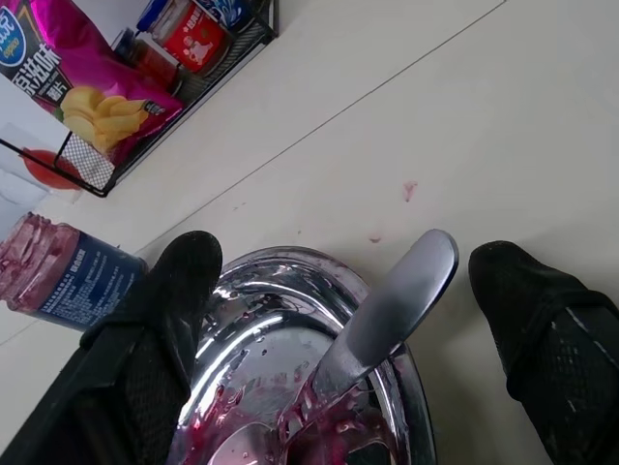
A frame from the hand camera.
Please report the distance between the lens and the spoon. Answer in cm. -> 7.7cm
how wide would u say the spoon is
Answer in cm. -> 1.2cm
